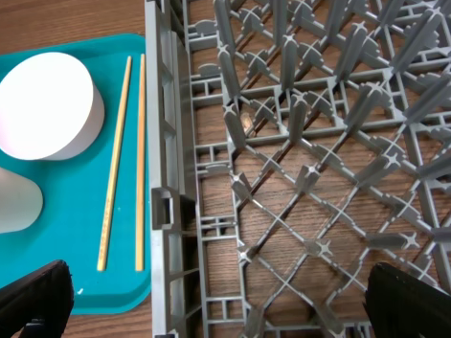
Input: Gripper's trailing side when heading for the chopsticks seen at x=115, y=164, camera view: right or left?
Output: Right
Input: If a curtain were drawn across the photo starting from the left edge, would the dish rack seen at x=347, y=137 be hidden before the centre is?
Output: No
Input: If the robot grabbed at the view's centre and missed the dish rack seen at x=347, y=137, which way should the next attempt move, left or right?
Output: Right
